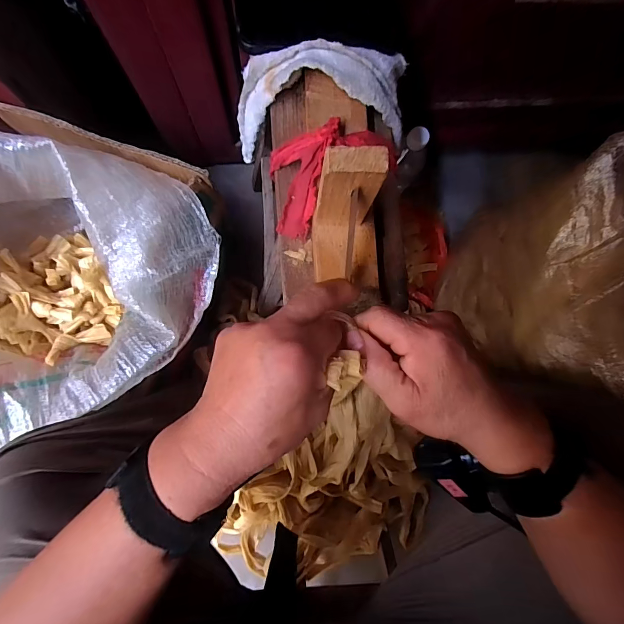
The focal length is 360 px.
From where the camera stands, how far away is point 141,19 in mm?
388

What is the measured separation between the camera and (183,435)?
20.3 cm

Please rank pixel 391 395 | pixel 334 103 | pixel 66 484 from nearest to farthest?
pixel 391 395
pixel 66 484
pixel 334 103

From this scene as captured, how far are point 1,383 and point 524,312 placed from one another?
1.911ft

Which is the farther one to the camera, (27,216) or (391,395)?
(27,216)

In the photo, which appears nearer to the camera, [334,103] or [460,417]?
[460,417]

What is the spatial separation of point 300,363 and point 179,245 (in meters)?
0.29

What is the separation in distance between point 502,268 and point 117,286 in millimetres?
479

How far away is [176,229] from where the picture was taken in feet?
1.35

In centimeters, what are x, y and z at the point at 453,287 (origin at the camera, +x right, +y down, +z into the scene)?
(24.1, -4.2, 60.7)

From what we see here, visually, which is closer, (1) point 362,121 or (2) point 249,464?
(2) point 249,464

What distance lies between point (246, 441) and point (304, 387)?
4.1 cm

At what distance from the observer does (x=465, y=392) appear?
216mm

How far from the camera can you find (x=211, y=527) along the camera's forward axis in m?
0.21

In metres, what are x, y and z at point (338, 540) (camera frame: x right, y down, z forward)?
(0.044, 0.376, 0.585)

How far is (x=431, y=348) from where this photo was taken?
0.694 feet

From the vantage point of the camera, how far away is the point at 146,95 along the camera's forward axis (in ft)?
1.63

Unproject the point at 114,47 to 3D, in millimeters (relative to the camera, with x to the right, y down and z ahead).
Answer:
(-232, -309, 417)

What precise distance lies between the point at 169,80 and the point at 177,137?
12.2cm

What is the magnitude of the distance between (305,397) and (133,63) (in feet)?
1.59

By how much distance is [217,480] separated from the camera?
0.624 ft

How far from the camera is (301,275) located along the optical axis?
353 mm

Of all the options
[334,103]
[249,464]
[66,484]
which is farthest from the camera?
[334,103]
